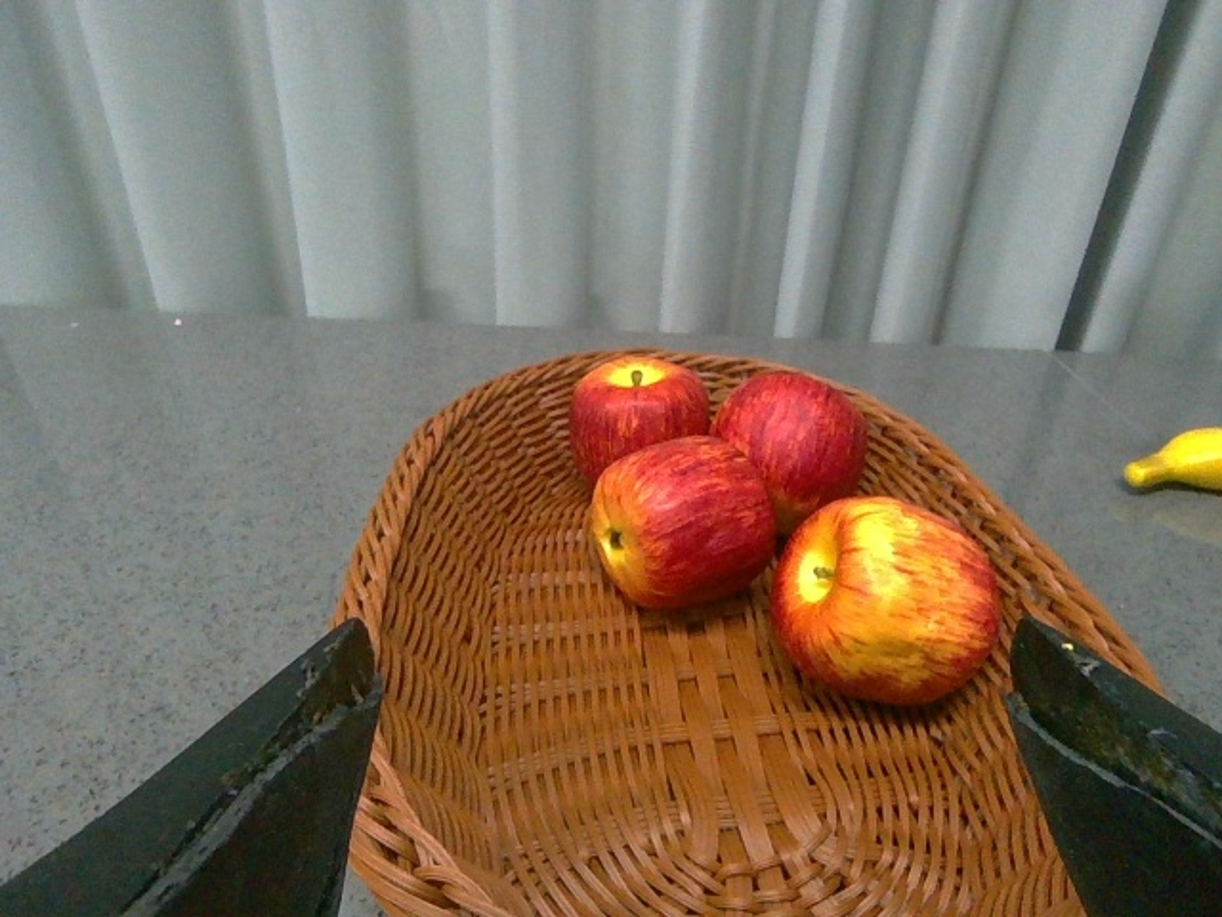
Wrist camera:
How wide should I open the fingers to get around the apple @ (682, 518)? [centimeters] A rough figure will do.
7 centimeters
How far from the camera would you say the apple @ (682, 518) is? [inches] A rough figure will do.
11 inches
